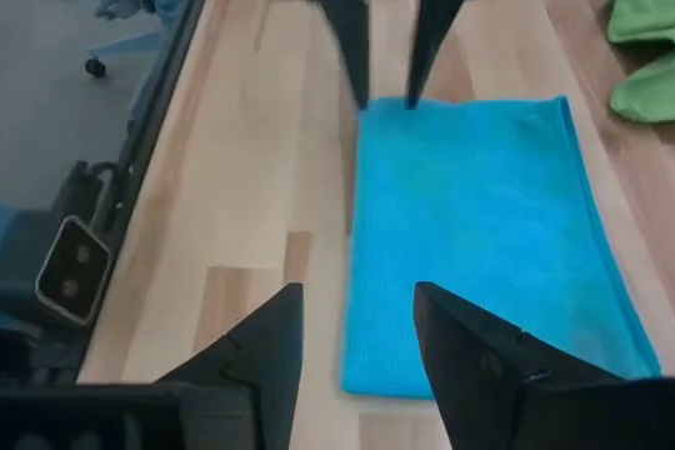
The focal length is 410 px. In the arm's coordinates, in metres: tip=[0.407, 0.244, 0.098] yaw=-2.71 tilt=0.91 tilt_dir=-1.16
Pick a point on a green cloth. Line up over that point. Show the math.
Green cloth: at (670, 91)
Spot straight below the gripper: (335, 377)
Offset right in the image ≈ 0.257 m
Offset up in the image ≈ 0.204 m
Image right, in the arm's axes = (cos(yaw), sin(yaw)) = (cos(-2.71), sin(-2.71)) = (-0.908, -0.418)
Image up, in the arm's axes = (-sin(yaw), cos(yaw)) = (0.418, -0.908)
Move = offset right × image right + offset up × image up = 0.257 × (-0.908, -0.418) + 0.204 × (0.418, -0.908) = (-0.148, -0.293) m
Target = tip + move = (0.407, 0.244) + (-0.148, -0.293) = (0.259, -0.049) m
Distance to move = √((-0.148)² + (-0.293)²) = 0.328 m
Lined up before moving (within 0.02 m)? 0.328 ≥ 0.02, so no
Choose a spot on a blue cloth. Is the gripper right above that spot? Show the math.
Blue cloth: at (478, 224)
Spot straight below the gripper: (335, 377)
Offset right in the image ≈ 0.088 m
Offset up in the image ≈ 0.088 m
Image right, in the arm's axes = (cos(yaw), sin(yaw)) = (cos(-2.71), sin(-2.71)) = (-0.908, -0.418)
Image up, in the arm's axes = (-sin(yaw), cos(yaw)) = (0.418, -0.908)
Move = offset right × image right + offset up × image up = 0.088 × (-0.908, -0.418) + 0.088 × (0.418, -0.908) = (-0.043, -0.117) m
Target = tip + move = (0.407, 0.244) + (-0.043, -0.117) = (0.364, 0.127) m
Distance to move = √((-0.043)² + (-0.117)²) = 0.125 m
Lined up (within 0.02 m)? 0.125 ≥ 0.02, so no
